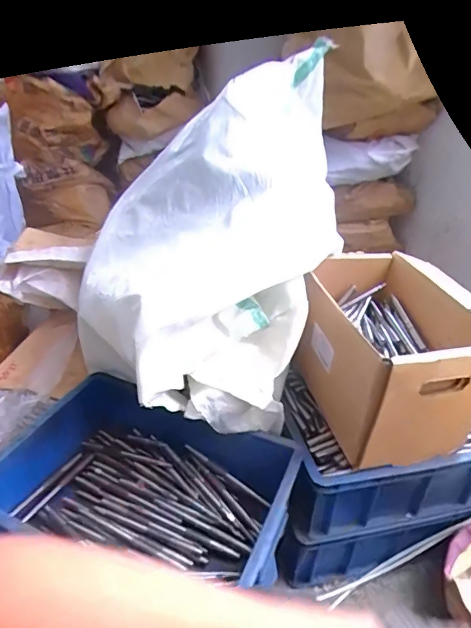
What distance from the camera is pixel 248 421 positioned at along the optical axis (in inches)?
26.68

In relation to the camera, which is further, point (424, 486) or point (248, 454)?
point (248, 454)

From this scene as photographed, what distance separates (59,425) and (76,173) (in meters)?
1.264

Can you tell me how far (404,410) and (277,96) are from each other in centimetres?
67.5

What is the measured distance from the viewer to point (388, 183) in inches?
53.63

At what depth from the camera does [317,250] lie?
72.4cm

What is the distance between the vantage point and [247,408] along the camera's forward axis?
0.650 metres

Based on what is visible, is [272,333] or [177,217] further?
[177,217]

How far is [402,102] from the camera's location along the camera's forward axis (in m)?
1.148

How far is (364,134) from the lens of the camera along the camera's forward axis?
1249 millimetres

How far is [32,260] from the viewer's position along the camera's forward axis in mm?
902

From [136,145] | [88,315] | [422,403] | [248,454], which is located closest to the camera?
[422,403]

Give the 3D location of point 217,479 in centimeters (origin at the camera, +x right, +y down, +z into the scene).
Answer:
(-3.0, 27.4, 74.6)

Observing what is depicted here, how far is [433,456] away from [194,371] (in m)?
0.376

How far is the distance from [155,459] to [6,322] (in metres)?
0.565

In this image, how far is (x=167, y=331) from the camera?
56.8cm

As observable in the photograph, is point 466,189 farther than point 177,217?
Yes

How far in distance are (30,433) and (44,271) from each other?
14.13 inches

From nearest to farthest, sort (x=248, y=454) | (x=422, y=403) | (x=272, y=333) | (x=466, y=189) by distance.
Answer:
(x=422, y=403) < (x=272, y=333) < (x=248, y=454) < (x=466, y=189)

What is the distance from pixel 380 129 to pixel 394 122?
1.67 inches

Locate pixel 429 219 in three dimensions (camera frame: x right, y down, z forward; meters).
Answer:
(0.579, -0.280, 1.339)

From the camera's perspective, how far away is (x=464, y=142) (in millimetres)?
1181

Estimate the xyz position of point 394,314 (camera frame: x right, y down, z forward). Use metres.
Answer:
(0.274, 0.002, 0.777)
